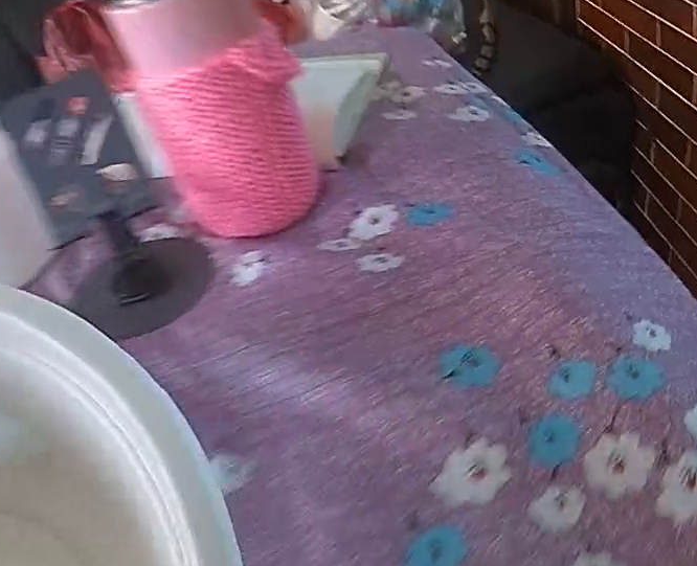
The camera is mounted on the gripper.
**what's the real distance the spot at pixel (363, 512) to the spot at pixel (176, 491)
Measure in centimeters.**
13.3

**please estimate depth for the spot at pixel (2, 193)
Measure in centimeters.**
34.0

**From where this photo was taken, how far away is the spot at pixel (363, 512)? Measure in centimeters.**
22.1

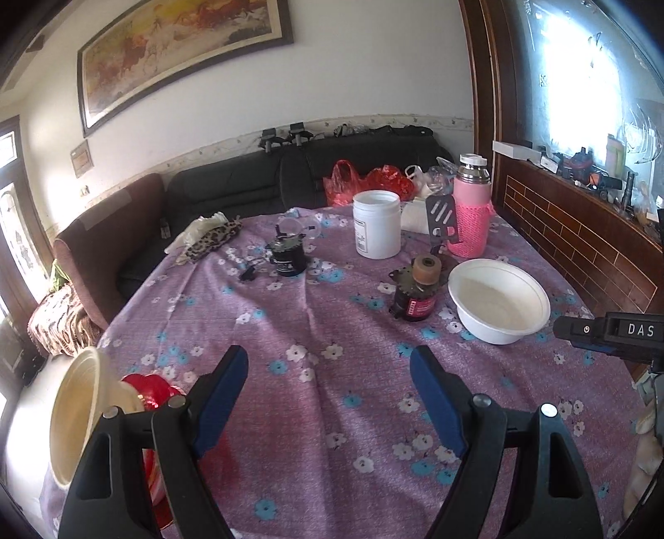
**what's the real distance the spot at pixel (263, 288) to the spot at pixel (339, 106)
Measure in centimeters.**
146.4

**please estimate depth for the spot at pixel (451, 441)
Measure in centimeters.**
6.4

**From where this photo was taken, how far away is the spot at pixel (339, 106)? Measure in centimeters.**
135.6

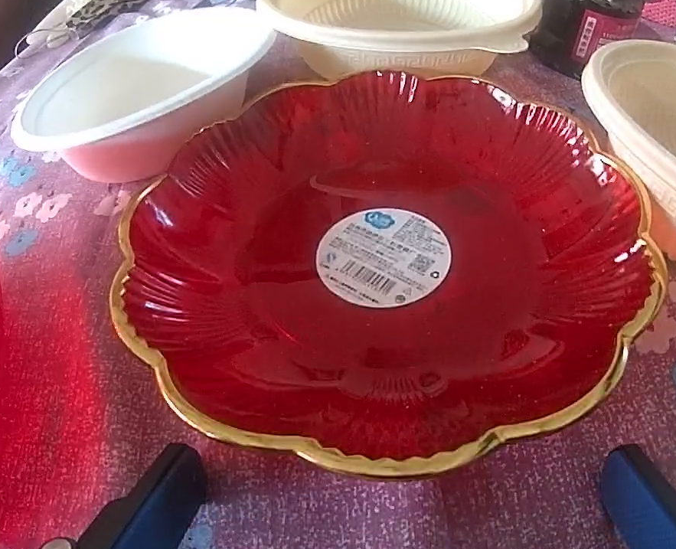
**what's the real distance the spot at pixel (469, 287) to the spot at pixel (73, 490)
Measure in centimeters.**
13.3

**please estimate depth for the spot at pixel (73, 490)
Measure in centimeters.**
11.2

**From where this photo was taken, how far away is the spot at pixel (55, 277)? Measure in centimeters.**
17.1

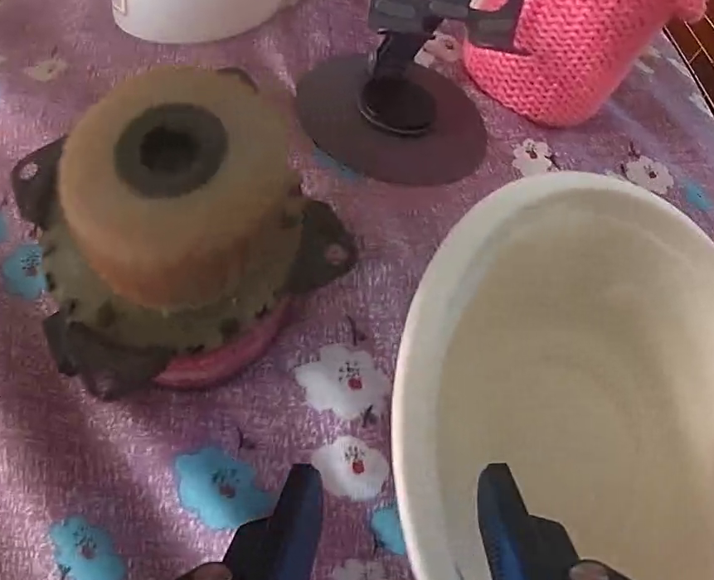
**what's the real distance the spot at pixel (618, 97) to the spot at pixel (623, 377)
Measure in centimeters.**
18.4

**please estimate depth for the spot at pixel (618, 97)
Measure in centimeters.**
25.3

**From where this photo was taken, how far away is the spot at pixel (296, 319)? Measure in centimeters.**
15.2

